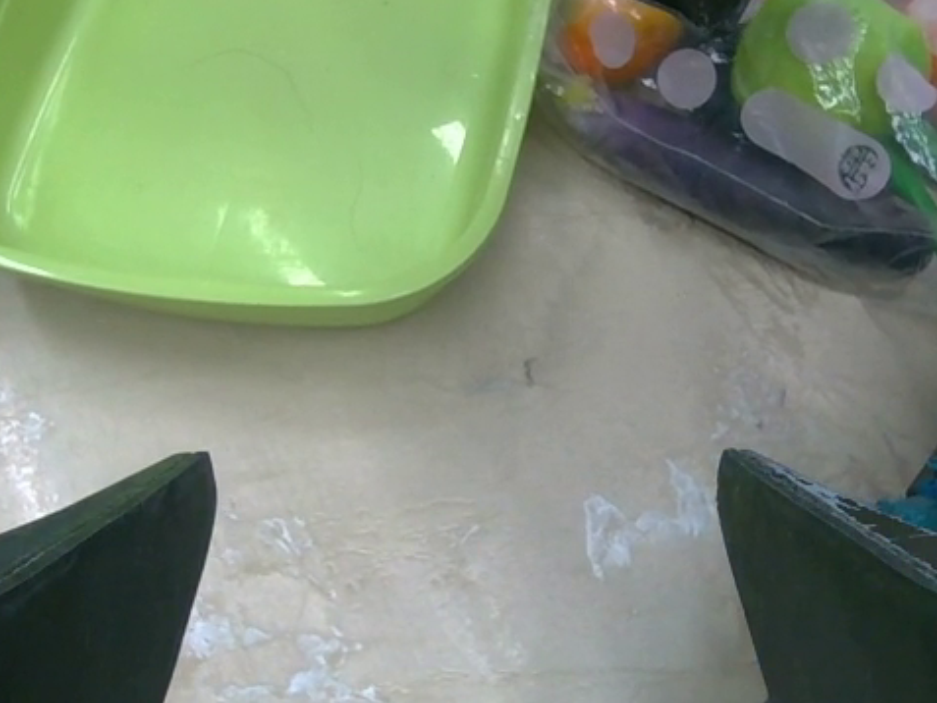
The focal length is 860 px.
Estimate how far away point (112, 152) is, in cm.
43.5
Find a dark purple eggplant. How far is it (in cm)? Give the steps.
Pixel: (678, 156)
Endpoints: (563, 112), (930, 261)
Apparent size = sqrt((930 - 563)^2 + (261 - 112)^2) = 396 px
Actual size ≈ 17.8 cm
Distance from the camera = focal length * actual size / apparent size = 860 * 17.8 / 396 = 38.7 cm
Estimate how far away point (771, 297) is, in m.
0.405
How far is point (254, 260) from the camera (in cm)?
40.8
